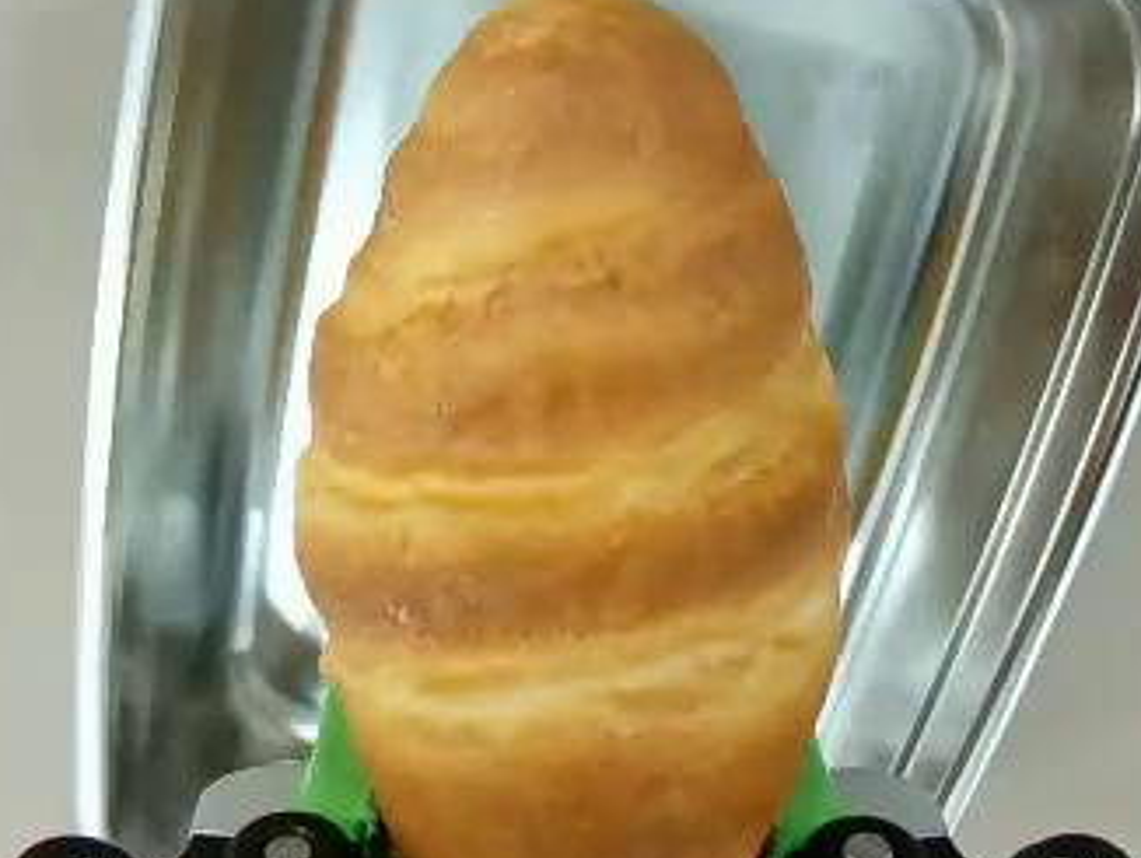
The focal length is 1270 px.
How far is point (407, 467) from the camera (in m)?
0.10
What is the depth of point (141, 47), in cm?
13.7
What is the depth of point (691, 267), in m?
0.10
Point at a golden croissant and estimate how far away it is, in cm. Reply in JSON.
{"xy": [572, 467], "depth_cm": 10.2}
